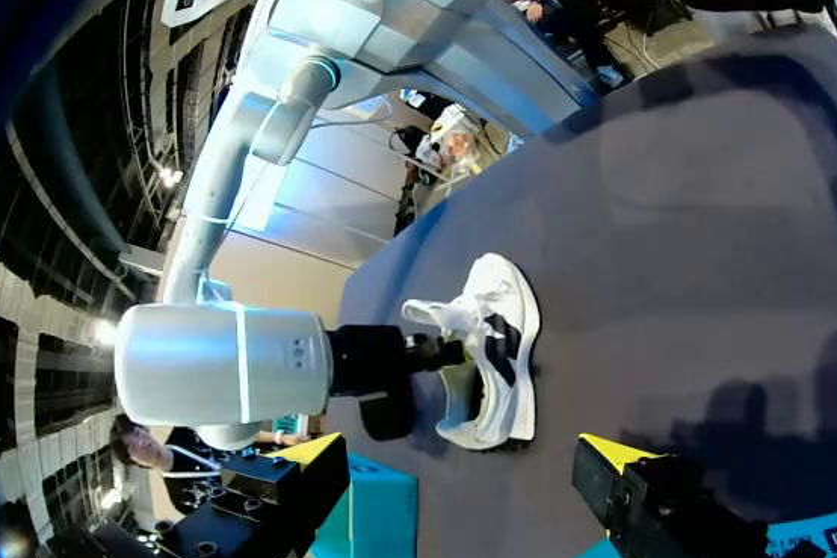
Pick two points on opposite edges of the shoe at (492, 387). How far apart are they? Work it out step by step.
Physical span ~ 20.5 cm
Opposite edges: (464, 291), (508, 440)
Span in pixels = sqrt((508 - 464)**2 + (440 - 291)**2) = 155 px
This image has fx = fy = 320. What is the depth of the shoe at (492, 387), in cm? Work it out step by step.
Depth = focal length * physical span / span in pixels = 320 * 20.5 / 155 = 42.3 cm
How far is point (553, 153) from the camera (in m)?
0.494
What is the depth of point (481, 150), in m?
2.180
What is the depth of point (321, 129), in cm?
231.1
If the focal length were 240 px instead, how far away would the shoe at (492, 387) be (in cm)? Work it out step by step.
Depth = focal length * physical span / span in pixels = 240 * 20.5 / 155 = 31.7 cm
